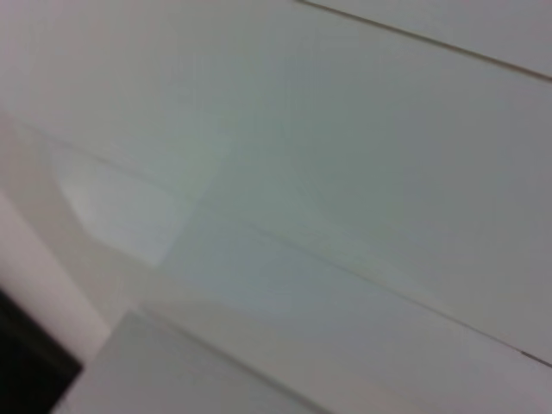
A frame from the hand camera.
Input: Estimate how far from the lens point (361, 397) is. (Unit: mm) A rough figure will do. Tell me briefly.
Output: Seen from the camera, point (361, 397) lies at a depth of 1014 millimeters.
Input: If you measured straight from point (361, 397) to point (509, 203) with a ruler, what would you get? (Unit: mm) A rough figure will do. Tell me briefly.
Output: Taking depth into account, point (361, 397) and point (509, 203) are 668 millimeters apart.
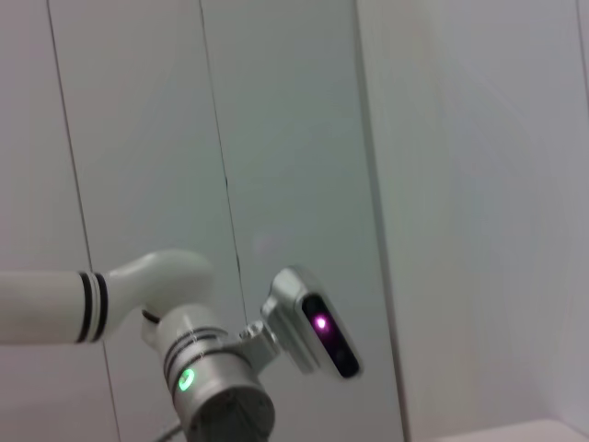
Input: Estimate how far from the lens point (205, 114) is. (Unit: mm) A rough figure will do. Tell me briefly.
Output: Seen from the camera, point (205, 114) lies at a depth of 1281 millimeters.
Input: If you measured straight from point (205, 114) to point (146, 415) with a ruler, what would you get? (Unit: mm) A rough figure will do. Tell me briefly.
Output: Taking depth into account, point (205, 114) and point (146, 415) are 755 millimeters apart.
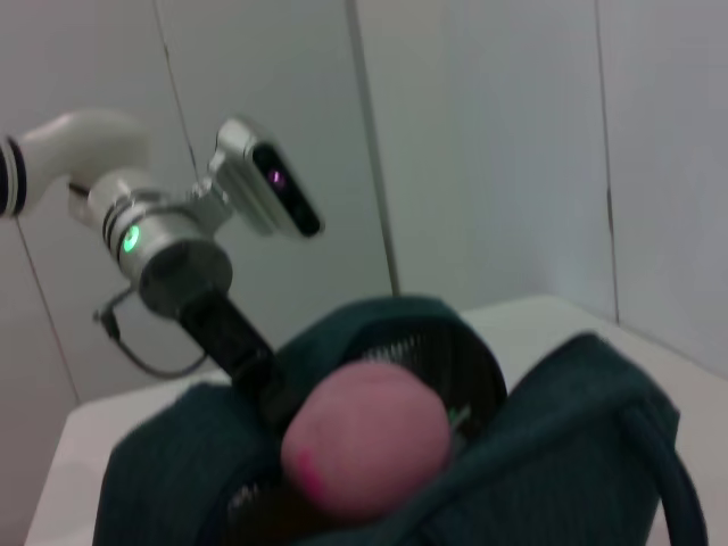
Input: Estimate how far from the lens point (187, 258) is. (Unit: mm) A rough figure will do. Tell me briefly.
Output: Seen from the camera, point (187, 258) lies at a depth of 397 millimeters.
Input: If you measured straight from point (229, 181) to point (73, 491) with a ruler, what would you get? (Unit: mm) A rough figure will do. Tell me briefly.
Output: Taking depth into account, point (229, 181) and point (73, 491) are 343 millimeters apart.
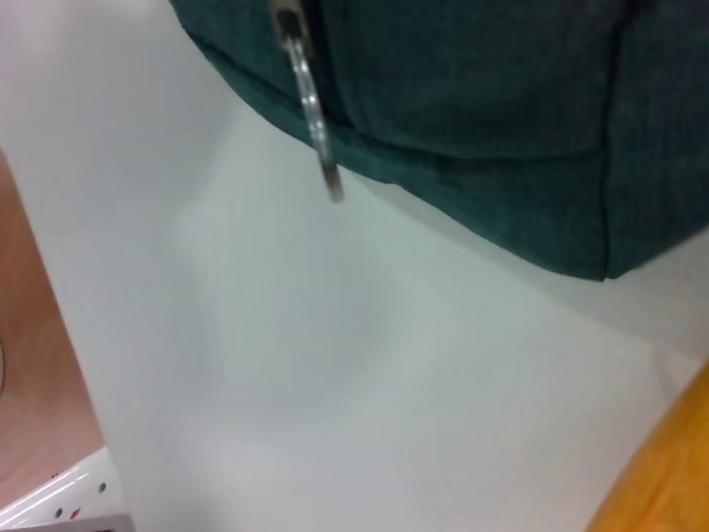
Input: Estimate how far from the lens point (226, 272) is. (Unit: mm) A rough figure will do. Tell me briefly.
Output: Seen from the camera, point (226, 272) lies at a depth of 269 millimeters.
Input: If you measured straight from point (94, 117) to point (135, 41) with a ruler, what would you get? (Unit: mm) A rough figure will do. Tell me briefly.
Output: Taking depth into account, point (94, 117) and point (135, 41) are 31 millimeters apart.
